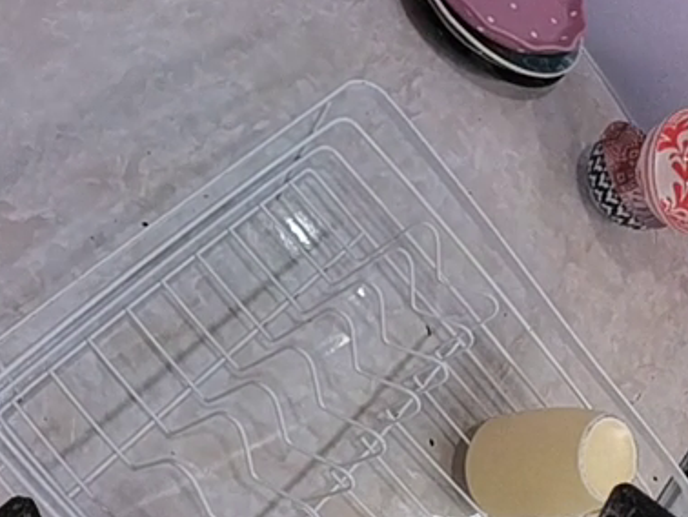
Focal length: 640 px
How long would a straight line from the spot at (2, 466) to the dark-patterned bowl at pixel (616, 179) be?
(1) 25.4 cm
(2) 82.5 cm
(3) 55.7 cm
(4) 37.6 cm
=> 3
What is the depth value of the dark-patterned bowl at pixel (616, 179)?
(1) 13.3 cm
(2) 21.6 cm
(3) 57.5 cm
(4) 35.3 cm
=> 3
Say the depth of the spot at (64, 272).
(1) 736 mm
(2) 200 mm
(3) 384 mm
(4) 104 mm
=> 3
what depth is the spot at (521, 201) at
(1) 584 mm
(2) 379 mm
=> 1
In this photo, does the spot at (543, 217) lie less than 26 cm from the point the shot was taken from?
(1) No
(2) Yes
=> 1
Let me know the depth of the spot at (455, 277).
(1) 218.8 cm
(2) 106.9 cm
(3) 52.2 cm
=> 3
